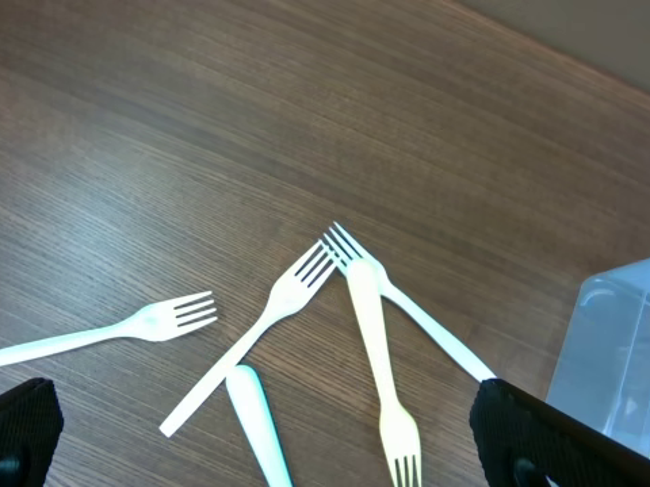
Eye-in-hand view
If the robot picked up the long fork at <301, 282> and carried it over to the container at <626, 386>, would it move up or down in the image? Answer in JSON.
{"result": "down"}

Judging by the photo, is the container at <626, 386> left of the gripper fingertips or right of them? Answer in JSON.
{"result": "right"}

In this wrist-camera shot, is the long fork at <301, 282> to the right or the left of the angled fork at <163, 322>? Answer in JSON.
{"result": "right"}

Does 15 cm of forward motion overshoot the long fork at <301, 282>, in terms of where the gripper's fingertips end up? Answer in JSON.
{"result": false}

